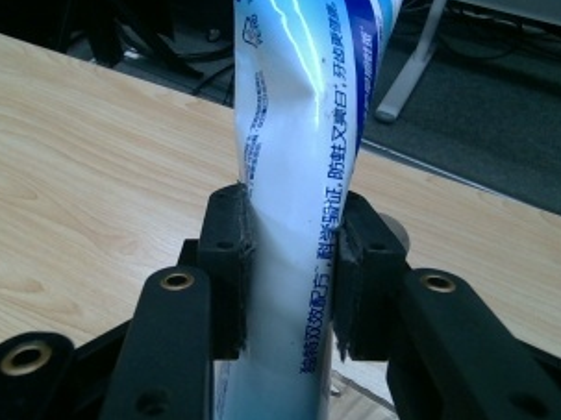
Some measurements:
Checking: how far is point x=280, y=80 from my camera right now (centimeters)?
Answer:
Roughly 8.2 cm.
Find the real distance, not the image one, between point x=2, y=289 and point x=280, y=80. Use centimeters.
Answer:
approx 30.0 cm
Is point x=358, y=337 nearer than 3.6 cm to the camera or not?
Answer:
no
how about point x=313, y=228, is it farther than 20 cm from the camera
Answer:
no
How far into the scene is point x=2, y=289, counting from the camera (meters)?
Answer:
Roughly 0.283 m from the viewpoint.
